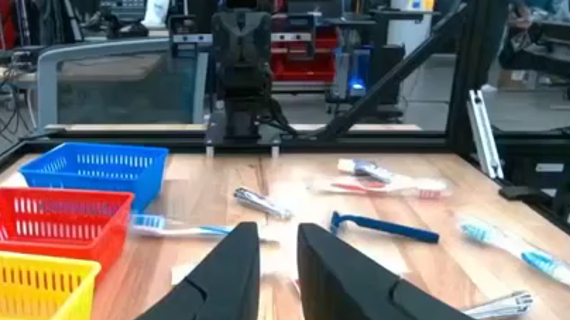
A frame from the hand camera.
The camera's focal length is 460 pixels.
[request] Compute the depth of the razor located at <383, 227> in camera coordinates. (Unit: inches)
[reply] Depth: 20.1 in.
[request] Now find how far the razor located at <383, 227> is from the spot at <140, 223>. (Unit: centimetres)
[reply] Just about 26.8 cm.
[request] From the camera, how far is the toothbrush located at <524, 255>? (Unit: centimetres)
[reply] Around 47.6 cm.
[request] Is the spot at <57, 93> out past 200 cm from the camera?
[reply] No.
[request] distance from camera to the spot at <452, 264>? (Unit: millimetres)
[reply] Roughly 464 mm.
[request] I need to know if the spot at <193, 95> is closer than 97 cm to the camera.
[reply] No.
